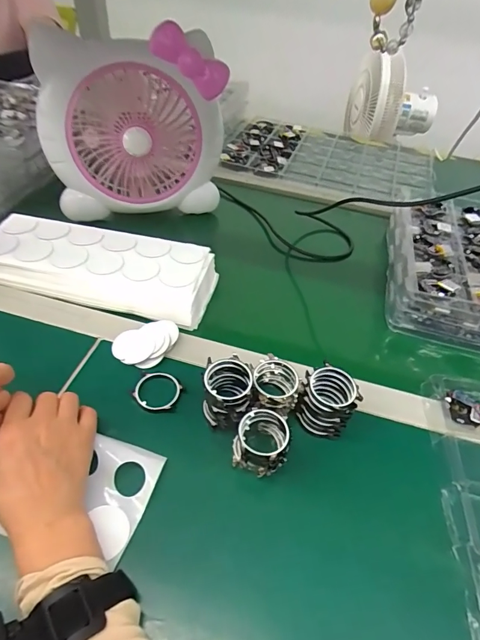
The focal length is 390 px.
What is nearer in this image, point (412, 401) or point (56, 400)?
point (56, 400)

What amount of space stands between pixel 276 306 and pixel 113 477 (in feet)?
1.318

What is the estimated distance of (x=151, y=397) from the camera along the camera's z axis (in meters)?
0.407

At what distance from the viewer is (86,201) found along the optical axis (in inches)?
24.19

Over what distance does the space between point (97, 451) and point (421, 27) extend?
1.203 metres

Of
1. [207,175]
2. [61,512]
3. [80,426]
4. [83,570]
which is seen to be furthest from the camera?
[207,175]

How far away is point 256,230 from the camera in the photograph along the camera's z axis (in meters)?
0.668

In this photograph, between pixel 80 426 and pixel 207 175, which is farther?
pixel 207 175

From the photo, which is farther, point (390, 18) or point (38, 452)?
point (38, 452)

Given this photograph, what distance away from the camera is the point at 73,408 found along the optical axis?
1.177 feet

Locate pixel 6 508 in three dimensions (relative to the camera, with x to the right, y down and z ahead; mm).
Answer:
(-171, 138, 288)

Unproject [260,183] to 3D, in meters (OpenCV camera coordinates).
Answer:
(0.039, -0.266, 0.769)

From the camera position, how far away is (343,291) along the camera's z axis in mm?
633

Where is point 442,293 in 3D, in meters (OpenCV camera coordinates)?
(0.252, -0.033, 0.490)

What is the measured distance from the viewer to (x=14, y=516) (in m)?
0.284

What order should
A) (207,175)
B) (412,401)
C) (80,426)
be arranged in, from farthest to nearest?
1. (207,175)
2. (412,401)
3. (80,426)

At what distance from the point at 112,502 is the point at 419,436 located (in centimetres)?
30.3

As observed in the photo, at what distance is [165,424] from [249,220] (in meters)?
0.409

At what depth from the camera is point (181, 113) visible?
0.552 m

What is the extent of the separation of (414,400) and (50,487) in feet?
1.205

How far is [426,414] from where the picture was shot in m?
0.430

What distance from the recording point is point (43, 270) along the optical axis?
47.7cm

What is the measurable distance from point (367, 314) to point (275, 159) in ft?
1.307
